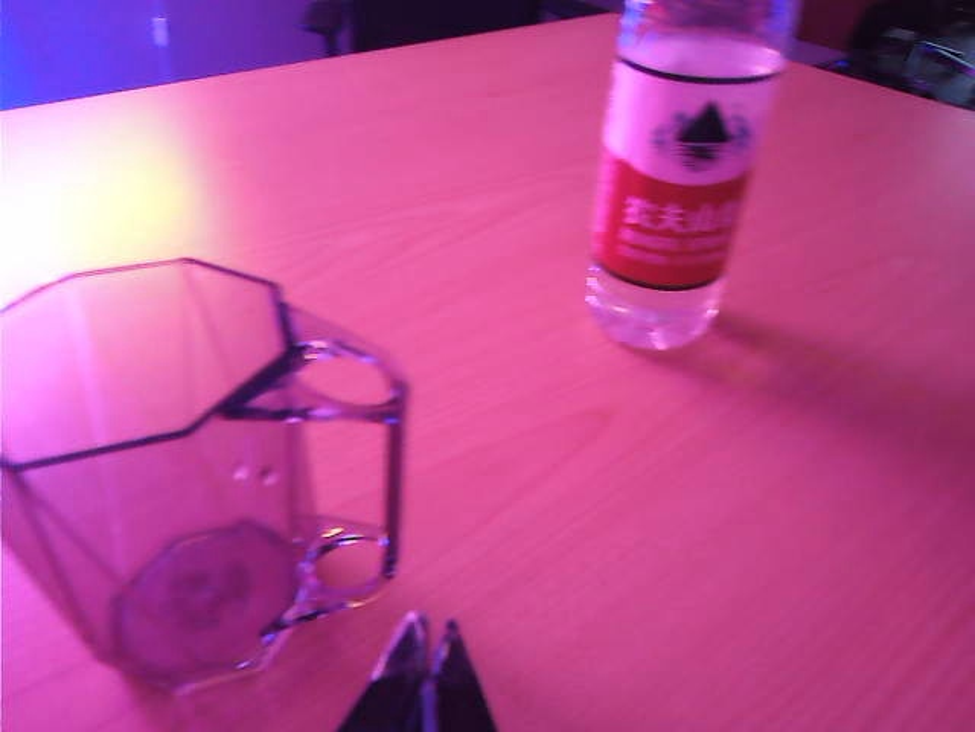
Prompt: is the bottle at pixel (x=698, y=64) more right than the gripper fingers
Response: yes

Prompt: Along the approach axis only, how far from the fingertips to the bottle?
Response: 211mm

